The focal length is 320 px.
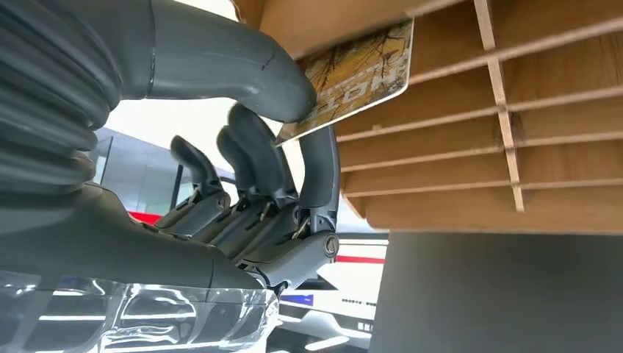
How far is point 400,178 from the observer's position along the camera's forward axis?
190 mm

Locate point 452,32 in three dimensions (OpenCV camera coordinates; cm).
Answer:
(5.4, -5.7, 12.0)

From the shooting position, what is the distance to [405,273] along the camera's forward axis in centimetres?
24.7

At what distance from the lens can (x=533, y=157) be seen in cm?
15.3

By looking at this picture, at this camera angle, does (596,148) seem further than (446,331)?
No

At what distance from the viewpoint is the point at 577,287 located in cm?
18.9

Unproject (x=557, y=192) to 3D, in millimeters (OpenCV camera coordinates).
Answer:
(130, 6, 165)

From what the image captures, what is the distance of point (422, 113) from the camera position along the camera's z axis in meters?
0.144

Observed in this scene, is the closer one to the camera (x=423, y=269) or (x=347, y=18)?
(x=347, y=18)

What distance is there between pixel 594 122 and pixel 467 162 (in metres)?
0.055

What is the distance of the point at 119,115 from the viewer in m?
0.401

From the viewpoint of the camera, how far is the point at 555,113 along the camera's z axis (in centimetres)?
13.2

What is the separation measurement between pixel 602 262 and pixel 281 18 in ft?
0.758

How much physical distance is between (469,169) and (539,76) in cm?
5.8

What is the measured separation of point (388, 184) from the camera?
7.64 inches

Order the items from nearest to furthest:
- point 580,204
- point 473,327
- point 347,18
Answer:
point 347,18, point 580,204, point 473,327

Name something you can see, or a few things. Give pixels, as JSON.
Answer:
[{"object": "yellow patterned card", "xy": [360, 74]}, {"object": "tray", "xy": [514, 147]}]
